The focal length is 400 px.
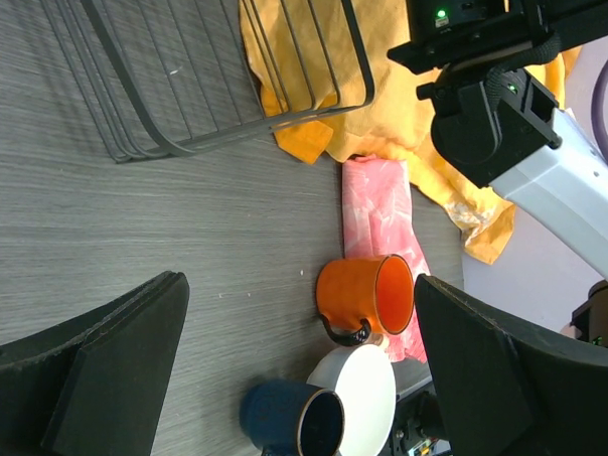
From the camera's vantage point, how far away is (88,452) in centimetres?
8.1

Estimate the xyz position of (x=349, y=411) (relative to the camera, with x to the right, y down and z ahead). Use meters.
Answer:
(0.048, 0.193, 0.412)

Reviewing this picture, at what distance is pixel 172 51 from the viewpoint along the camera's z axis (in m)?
0.348

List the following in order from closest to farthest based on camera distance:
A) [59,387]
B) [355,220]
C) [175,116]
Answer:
[59,387], [175,116], [355,220]

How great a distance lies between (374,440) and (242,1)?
48.5cm

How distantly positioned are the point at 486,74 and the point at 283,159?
0.253 meters

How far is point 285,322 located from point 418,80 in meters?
0.335

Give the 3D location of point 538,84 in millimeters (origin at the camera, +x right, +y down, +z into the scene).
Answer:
(162, -100, 269)

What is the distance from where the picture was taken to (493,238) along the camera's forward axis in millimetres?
831

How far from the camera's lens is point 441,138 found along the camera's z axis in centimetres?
26.1

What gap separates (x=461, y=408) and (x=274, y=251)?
324 millimetres

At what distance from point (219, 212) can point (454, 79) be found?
0.229 m

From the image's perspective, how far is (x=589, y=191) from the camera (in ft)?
0.830

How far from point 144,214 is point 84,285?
6.9cm

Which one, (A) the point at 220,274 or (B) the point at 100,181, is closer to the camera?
(B) the point at 100,181

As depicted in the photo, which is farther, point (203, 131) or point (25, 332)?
point (203, 131)

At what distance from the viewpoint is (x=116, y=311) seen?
0.100 metres

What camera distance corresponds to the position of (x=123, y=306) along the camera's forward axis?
0.103 meters

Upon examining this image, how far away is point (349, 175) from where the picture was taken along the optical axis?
1.662ft

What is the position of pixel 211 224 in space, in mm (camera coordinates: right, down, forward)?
(-84, -3, 362)

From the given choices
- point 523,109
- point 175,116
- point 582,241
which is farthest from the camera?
point 175,116

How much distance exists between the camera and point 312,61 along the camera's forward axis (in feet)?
1.356
